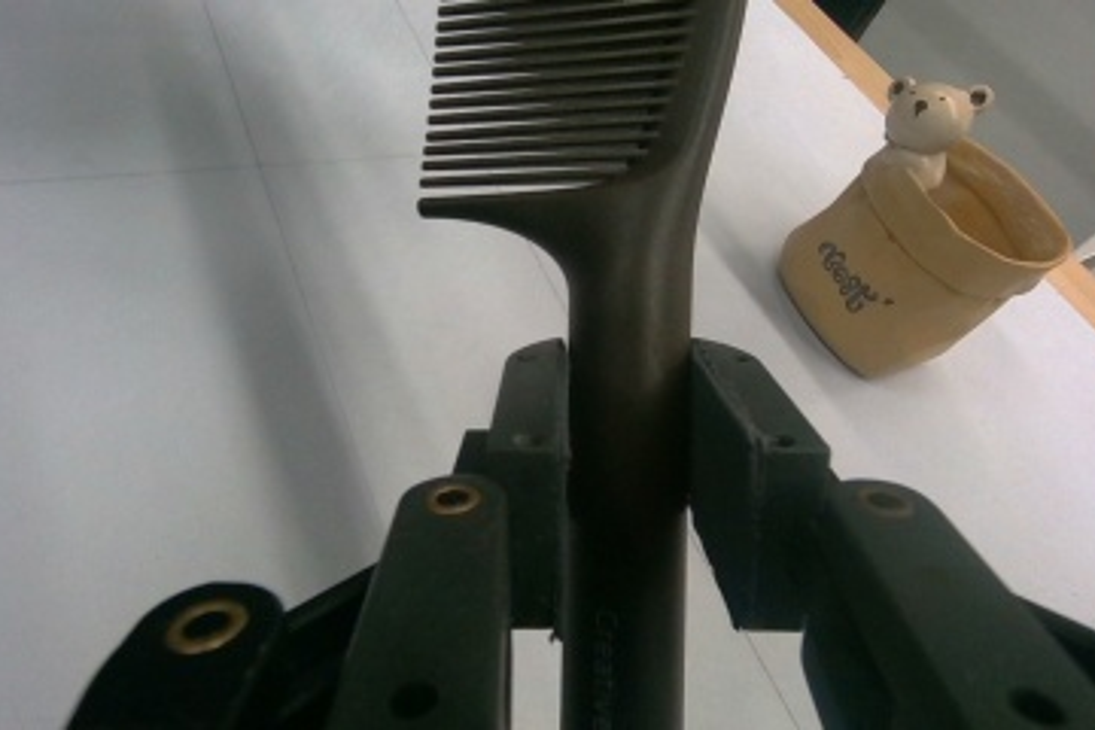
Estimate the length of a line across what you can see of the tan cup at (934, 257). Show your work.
Real size ≈ 7.5 cm
Edge pixels: (866, 161), (981, 322)
Size in the image = √((981 - 866)² + (322 - 161)²) = 198 px
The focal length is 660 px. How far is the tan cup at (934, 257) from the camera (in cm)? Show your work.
Distance from the camera = focal length · real size / size in the image = 660 · 7.5 / 198 = 25.0 cm
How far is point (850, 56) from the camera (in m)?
0.532
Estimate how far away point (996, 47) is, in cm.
139.6
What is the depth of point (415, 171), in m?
0.279
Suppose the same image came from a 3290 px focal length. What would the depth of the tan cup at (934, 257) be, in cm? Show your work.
Distance from the camera = focal length · real size / size in the image = 3290 · 7.5 / 198 = 124.6 cm
